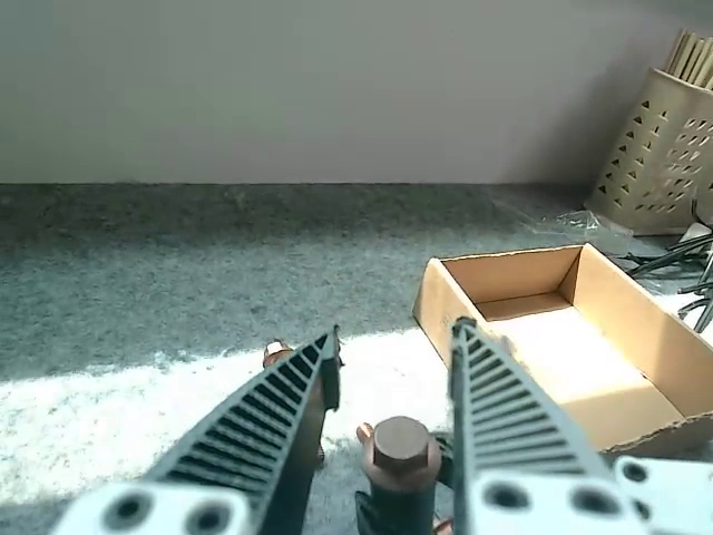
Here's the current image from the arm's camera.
(1) With pixel columns counted from the left edge, is the perforated basket near <660, 162>'s column minus the centre column negative or positive?
Solution: positive
(2) If the robot grabbed at the view's centre and missed the perforated basket near <660, 162>, which way should the next attempt move, left or right?
Solution: right
